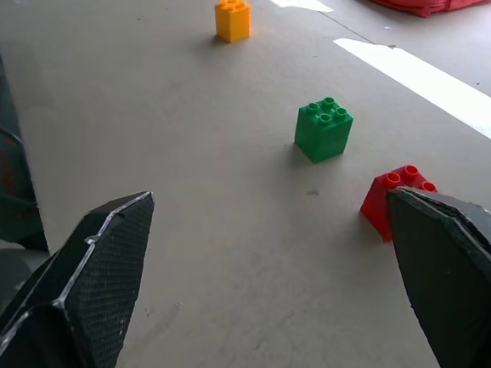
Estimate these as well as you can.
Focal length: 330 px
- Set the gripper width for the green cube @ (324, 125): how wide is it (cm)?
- about 5.1 cm
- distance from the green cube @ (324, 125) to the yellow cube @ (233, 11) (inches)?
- about 8.1 in
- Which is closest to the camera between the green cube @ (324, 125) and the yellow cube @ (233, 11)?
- the green cube
